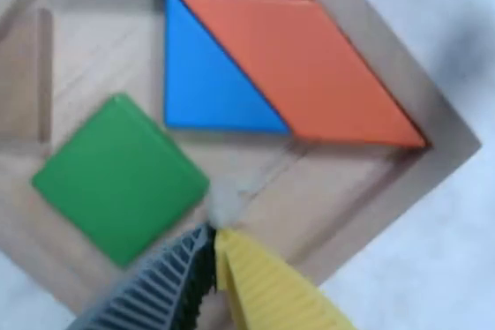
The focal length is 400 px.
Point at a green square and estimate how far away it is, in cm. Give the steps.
Position in the image: (120, 179)
Edge pixels: (74, 135), (167, 227)
Size in the image = sqrt((167 - 74)**2 + (227 - 135)**2) = 131 px
Real size ~ 3.6 cm
Depth = focal length * real size / size in the image = 400 * 3.6 / 131 = 11.0 cm
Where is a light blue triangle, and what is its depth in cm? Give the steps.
Position in the image: (208, 94)
Edge pixels: (164, 115), (231, 59)
Size in the image = sqrt((231 - 164)**2 + (115 - 59)**2) = 87 px
Real size ~ 2.3 cm
Depth = focal length * real size / size in the image = 400 * 2.3 / 87 = 10.6 cm
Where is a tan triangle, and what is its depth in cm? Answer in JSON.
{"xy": [3, 97], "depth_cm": 11.2}
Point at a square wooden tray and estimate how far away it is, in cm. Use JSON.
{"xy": [322, 200], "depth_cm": 12.0}
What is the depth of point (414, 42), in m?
0.11
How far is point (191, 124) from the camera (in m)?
0.11
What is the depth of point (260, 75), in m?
0.10
